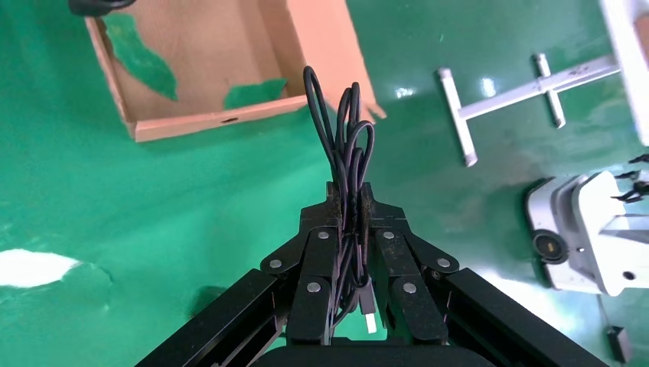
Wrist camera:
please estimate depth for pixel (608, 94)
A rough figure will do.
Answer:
2.5 m, roughly.
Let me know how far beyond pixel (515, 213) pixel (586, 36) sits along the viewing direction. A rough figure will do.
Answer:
Roughly 0.6 m.
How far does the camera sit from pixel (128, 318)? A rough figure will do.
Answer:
0.3 m from the camera.
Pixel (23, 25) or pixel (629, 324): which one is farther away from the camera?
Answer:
Pixel (629, 324) is deeper.
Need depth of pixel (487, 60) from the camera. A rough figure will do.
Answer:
1.8 m from the camera.
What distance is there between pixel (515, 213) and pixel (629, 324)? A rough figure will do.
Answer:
Approximately 1.3 m.
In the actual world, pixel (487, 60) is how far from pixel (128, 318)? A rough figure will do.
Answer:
About 2.0 m, straight-line.
